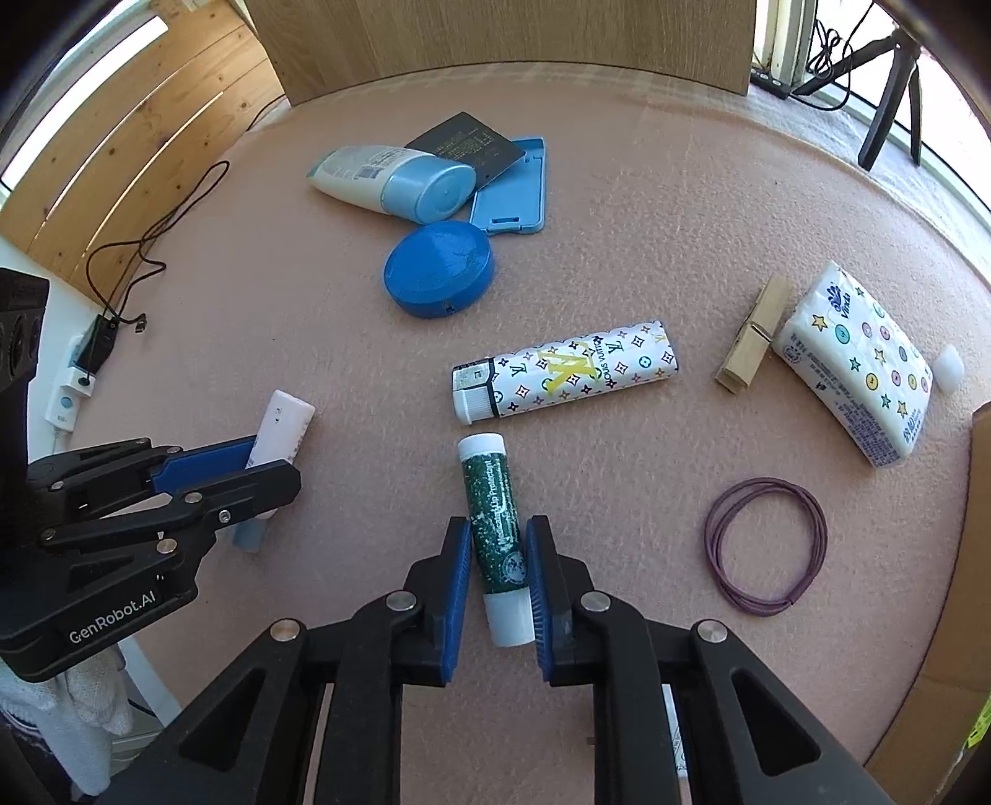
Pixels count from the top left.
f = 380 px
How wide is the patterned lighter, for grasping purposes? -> about 2.2 cm
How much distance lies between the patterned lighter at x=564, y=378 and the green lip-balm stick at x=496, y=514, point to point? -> about 5.0 cm
